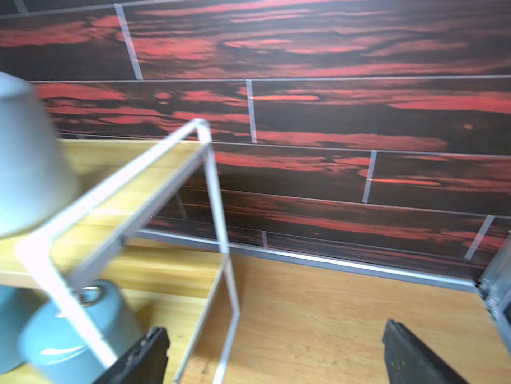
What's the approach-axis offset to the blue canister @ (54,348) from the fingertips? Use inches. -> 2.4 inches
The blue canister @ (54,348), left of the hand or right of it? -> Left
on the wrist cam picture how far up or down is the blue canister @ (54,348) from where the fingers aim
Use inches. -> Down 3.9 inches
